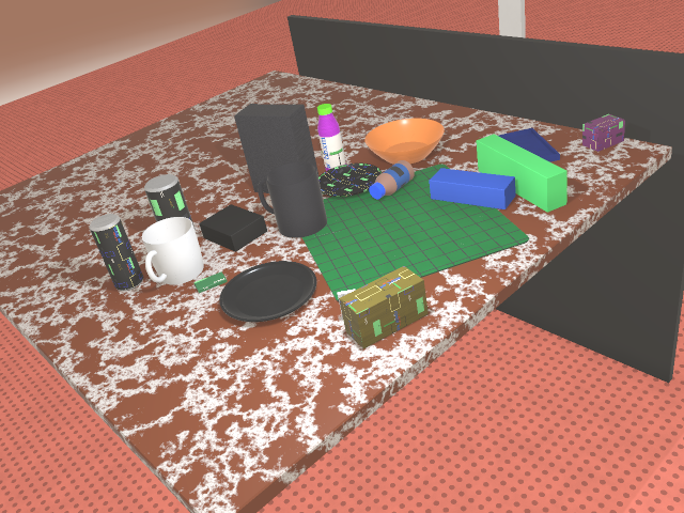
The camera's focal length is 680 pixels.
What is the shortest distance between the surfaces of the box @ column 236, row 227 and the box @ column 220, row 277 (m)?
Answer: 0.071
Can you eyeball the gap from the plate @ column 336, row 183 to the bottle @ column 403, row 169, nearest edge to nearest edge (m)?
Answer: 0.007
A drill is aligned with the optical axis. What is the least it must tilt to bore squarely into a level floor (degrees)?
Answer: 57
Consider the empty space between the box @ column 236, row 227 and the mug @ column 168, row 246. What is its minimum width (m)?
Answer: 0.051
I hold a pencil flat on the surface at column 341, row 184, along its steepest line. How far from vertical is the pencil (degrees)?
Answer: 90
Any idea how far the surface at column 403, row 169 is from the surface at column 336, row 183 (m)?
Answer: 0.156
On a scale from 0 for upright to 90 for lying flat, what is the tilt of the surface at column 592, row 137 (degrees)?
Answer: 0
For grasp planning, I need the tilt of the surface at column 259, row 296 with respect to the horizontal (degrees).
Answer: 0
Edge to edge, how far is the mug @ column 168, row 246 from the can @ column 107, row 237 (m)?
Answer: 0.025
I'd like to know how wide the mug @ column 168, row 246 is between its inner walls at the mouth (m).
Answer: 0.087
